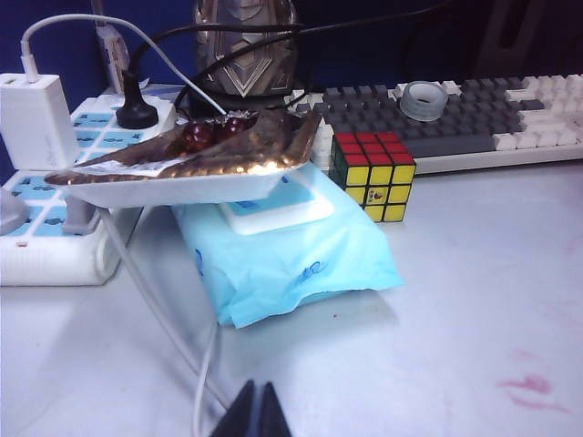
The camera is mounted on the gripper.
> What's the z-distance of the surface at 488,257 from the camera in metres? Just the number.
0.317
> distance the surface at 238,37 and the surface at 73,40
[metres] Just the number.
0.180
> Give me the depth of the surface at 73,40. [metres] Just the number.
0.446
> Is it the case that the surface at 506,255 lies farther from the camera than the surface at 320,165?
No.
